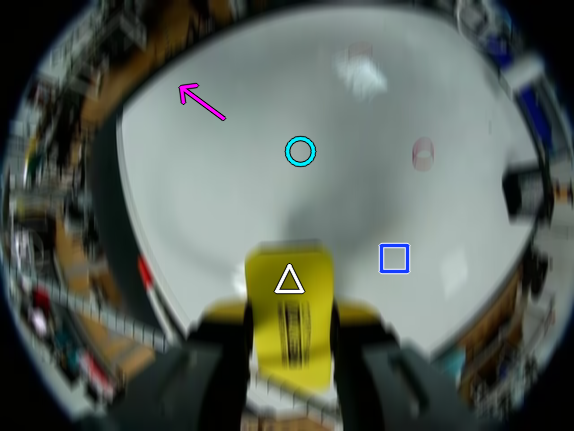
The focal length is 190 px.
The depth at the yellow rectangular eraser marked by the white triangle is 9.4 centimeters.
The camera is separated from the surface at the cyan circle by 17.5 centimeters.
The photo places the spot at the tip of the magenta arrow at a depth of 18.5 centimeters.
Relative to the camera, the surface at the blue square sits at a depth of 17.0 centimeters.
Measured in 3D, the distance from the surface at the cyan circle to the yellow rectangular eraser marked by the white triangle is 12.6 centimeters.
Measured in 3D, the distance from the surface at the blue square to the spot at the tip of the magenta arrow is 34.5 centimeters.
